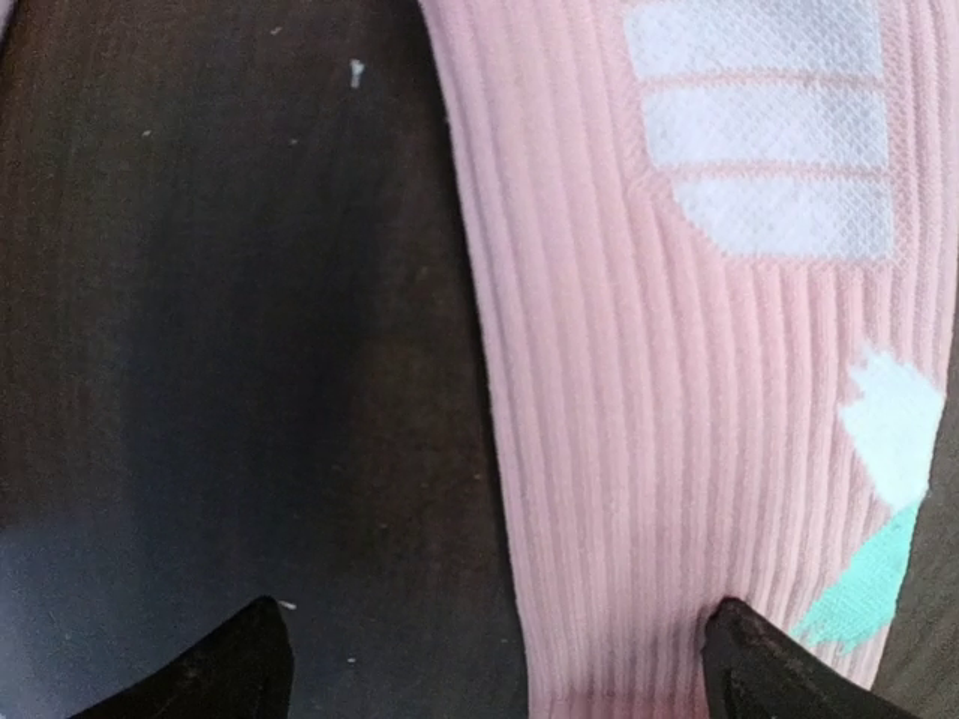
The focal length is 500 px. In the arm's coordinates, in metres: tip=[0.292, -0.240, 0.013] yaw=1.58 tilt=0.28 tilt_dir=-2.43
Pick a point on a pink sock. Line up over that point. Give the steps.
Pink sock: pixel (711, 187)
Spot straight below the gripper: (505, 612)
Offset right in the picture ≈ 0.034 m
Offset up in the picture ≈ 0.086 m
Picture right, in the arm's axes = (cos(yaw), sin(yaw)) = (cos(1.58), sin(1.58)) = (-0.009, 1.000)
Picture up, in the arm's axes = (-sin(yaw), cos(yaw)) = (-1.000, -0.009)
Move = offset right × picture right + offset up × picture up = 0.034 × (-0.009, 1.000) + 0.086 × (-1.000, -0.009) = (-0.086, 0.033) m
Goal = tip + move = (0.292, -0.240) + (-0.086, 0.033) = (0.206, -0.207) m
Length of the move = √((-0.086)² + 0.033²) = 0.092 m
Lined up to begin with (within 0.02 m)? 0.092 ≥ 0.02, so no
